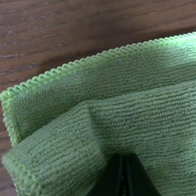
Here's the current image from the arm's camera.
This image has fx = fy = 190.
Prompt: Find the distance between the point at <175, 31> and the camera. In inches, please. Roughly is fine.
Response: I'd say 4in.

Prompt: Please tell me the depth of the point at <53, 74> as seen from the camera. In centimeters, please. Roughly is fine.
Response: 10cm.

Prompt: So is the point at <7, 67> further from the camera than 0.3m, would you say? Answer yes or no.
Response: No.

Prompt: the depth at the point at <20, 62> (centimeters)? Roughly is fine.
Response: Close to 10cm.

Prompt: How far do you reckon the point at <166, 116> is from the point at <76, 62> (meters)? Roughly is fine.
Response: My estimate is 0.05m.

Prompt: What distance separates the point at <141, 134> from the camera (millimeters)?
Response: I'd say 87mm.

